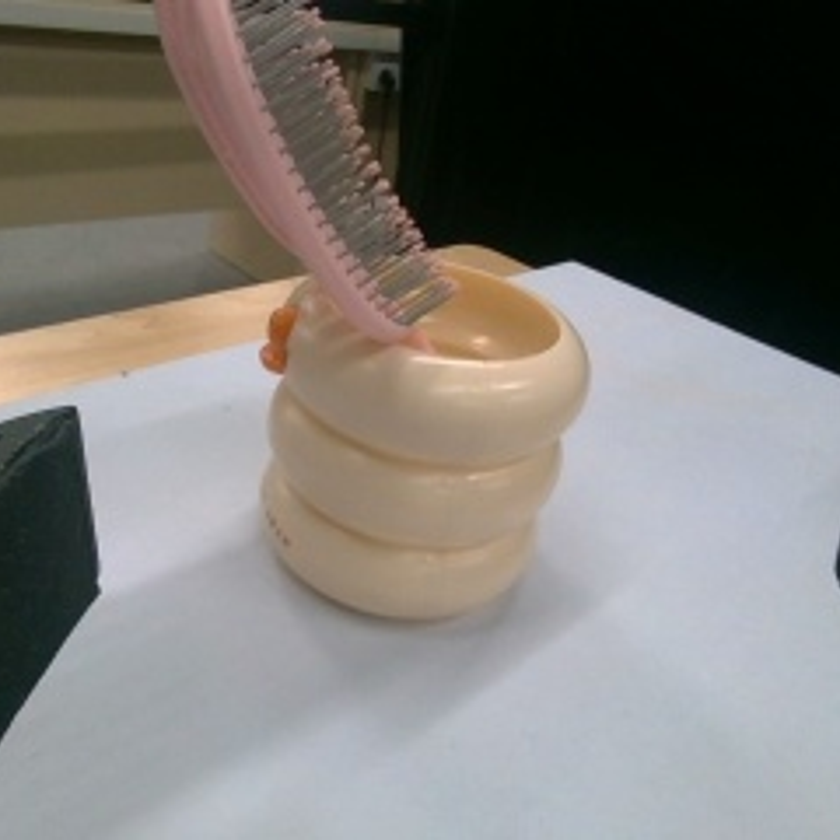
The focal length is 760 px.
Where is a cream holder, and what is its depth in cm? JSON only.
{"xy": [414, 470], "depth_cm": 22.8}
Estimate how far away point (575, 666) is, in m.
0.257
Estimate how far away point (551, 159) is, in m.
1.222
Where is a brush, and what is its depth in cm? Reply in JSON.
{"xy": [243, 106], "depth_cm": 15.8}
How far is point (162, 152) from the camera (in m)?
1.540
